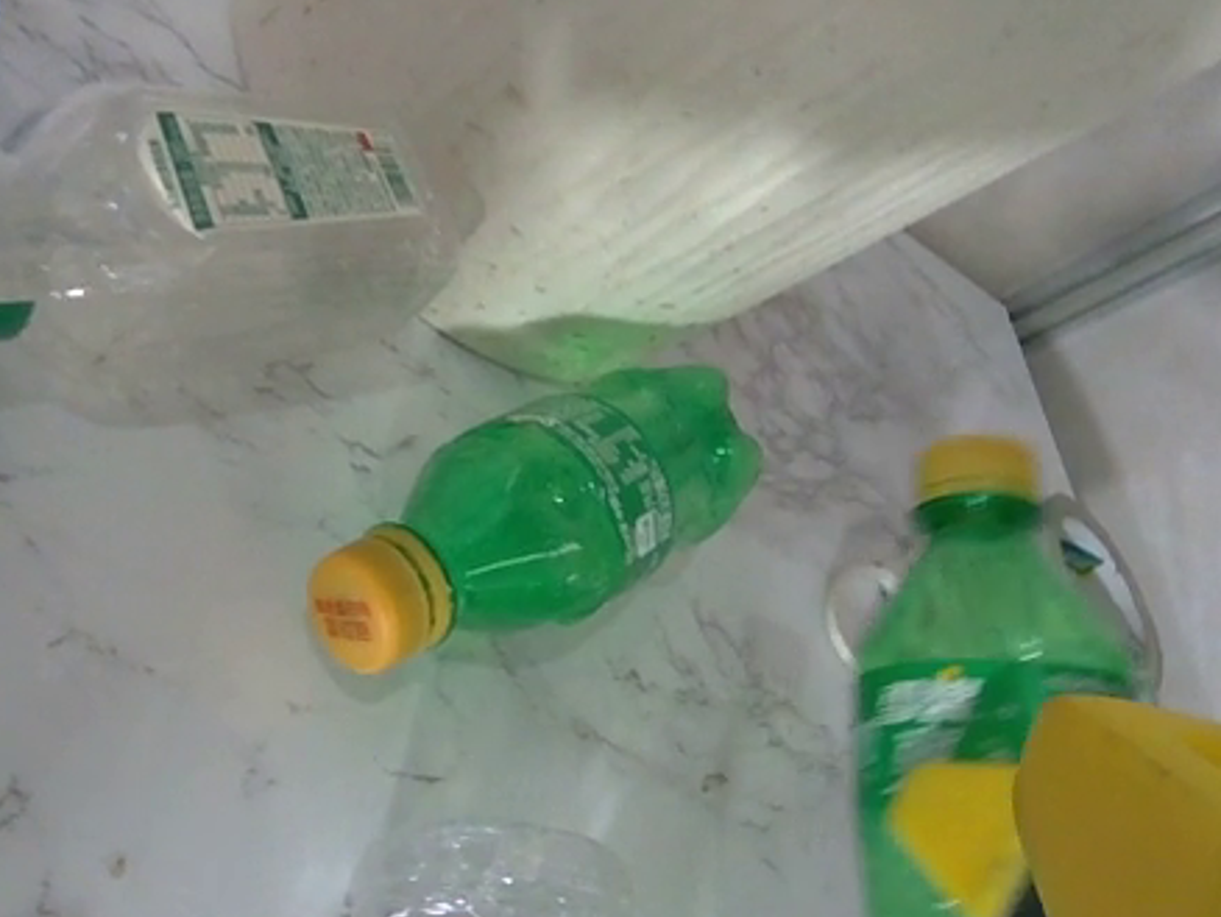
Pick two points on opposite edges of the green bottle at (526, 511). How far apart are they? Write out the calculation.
Real size: about 5.4 cm
Edges: (488, 424), (573, 619)
Size in the image = sqrt((573 - 488)^2 + (619 - 424)^2) = 213 px
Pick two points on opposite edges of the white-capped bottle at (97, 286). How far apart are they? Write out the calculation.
Real size: about 7.7 cm
Edges: (64, 103), (122, 418)
Size in the image = sqrt((122 - 64)^2 + (418 - 103)^2) = 320 px
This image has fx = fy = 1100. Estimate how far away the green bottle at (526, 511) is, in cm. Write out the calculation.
Distance from the camera = focal length * real size / size in the image = 1100 * 5.4 / 213 = 27.9 cm
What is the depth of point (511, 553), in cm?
26.5
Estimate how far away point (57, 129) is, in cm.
23.3
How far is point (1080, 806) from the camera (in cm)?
8.6
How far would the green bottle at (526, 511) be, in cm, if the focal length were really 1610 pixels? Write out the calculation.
Distance from the camera = focal length * real size / size in the image = 1610 * 5.4 / 213 = 40.8 cm
